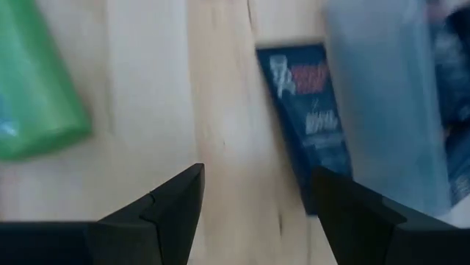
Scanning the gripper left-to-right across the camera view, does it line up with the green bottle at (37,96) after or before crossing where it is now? Before
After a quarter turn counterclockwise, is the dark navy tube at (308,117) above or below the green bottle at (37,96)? Above
